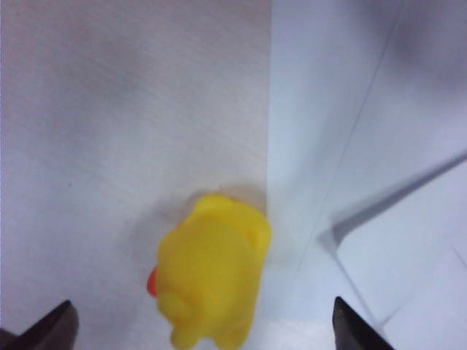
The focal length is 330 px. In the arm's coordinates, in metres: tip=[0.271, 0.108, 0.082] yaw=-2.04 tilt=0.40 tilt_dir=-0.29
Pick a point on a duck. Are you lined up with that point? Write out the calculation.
Duck: at (211, 280)
Where the gripper would land: (206, 302)
Error right in the image ≈ 0.001 m
Error up in the image ≈ 0.005 m
Image right, in the arm's axes = (cos(yaw), sin(yaw)) = (cos(-2.04), sin(-2.04)) = (-0.452, -0.892)
Image up, in the arm's axes = (-sin(yaw), cos(yaw)) = (0.892, -0.452)
Move = error right × image right + error up × image up = 0.001 × (-0.452, -0.892) + 0.005 × (0.892, -0.452) = (0.004, -0.003) m
Goal = tip + move = (0.271, 0.108) + (0.004, -0.003) = (0.275, 0.105) m
Length of the move = √(0.004² + (-0.003)²) = 0.005 m
Lined up (within 0.02 m)? 0.005 < 0.02, so yes
